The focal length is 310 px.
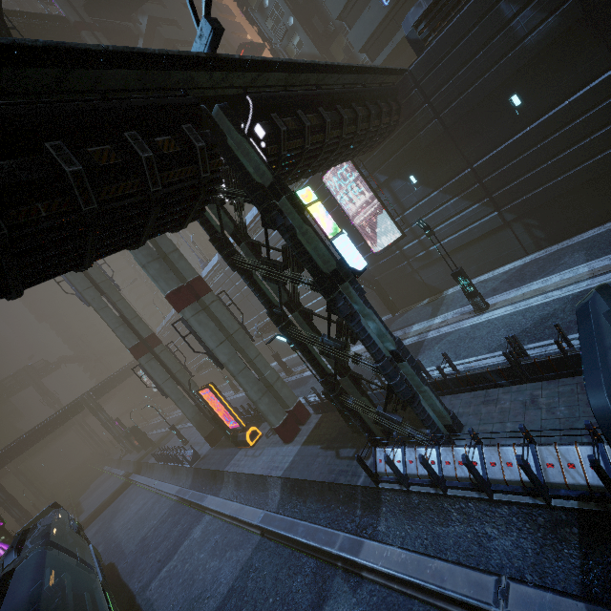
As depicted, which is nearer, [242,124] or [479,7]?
[242,124]

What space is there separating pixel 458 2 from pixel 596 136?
868 cm

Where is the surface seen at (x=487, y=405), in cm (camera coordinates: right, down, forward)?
(591, 324, 993)

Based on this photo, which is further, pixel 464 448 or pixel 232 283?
pixel 232 283

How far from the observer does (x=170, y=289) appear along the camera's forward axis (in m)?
15.5

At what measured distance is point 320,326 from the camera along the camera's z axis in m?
29.7

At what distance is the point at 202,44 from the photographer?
649 centimetres

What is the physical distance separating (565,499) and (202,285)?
15.9 meters

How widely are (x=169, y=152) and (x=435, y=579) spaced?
11166mm

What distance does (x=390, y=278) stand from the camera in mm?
22500

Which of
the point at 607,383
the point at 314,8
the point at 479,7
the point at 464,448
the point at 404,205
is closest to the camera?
the point at 607,383

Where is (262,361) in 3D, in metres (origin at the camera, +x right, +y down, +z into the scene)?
(-2.45, 3.14, 17.20)

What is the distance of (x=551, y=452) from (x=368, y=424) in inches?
210

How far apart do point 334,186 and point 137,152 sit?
1718 centimetres

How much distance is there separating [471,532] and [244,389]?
11392 millimetres

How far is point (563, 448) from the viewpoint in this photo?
6.56 meters

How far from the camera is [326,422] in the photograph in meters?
16.0

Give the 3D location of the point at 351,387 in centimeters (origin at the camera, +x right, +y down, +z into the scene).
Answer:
(169, 299, 1118)

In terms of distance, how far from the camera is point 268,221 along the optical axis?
812cm

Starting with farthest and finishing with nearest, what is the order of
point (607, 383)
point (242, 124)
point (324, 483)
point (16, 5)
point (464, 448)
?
point (16, 5)
point (324, 483)
point (242, 124)
point (464, 448)
point (607, 383)

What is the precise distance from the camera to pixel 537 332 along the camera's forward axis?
1130 cm

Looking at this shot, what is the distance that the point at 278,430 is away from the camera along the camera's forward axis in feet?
54.0

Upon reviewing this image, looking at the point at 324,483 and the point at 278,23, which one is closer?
the point at 324,483
